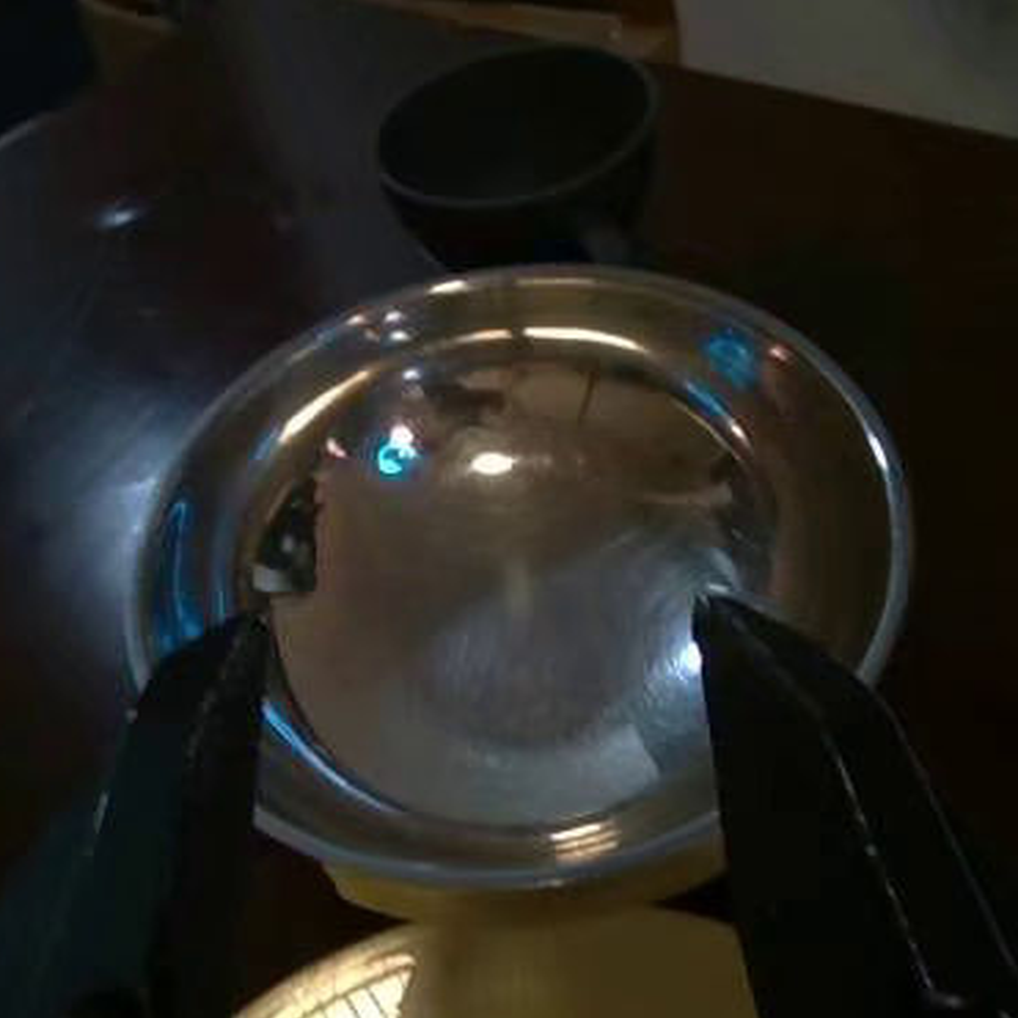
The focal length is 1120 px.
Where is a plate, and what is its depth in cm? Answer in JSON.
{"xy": [480, 488], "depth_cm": 27.6}
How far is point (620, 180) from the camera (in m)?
0.324
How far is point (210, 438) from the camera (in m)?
0.271
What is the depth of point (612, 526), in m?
0.265
